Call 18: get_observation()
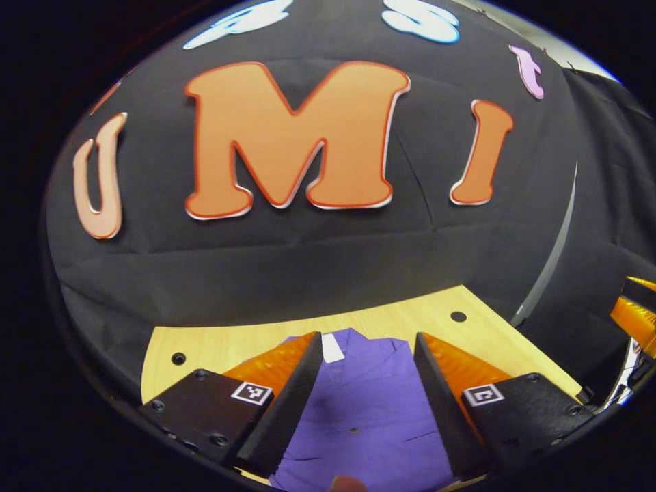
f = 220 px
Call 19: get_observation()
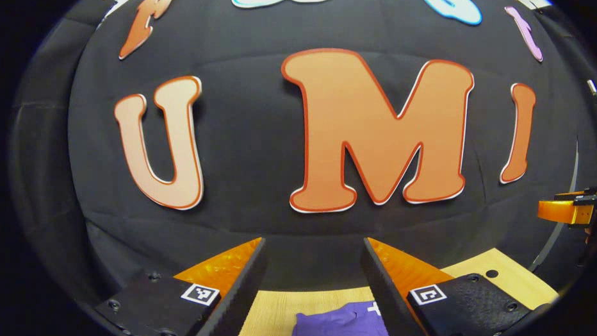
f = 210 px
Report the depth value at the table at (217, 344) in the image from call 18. 543 mm from the camera.
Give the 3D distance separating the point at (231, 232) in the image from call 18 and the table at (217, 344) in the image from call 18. Looks like 407 mm.
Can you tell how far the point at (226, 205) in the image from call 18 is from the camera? 377 mm, roughly.
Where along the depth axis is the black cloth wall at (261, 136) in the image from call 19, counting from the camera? Close to 322 mm.
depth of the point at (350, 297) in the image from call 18 Around 618 mm.
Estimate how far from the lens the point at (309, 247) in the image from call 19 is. 403 mm or so.
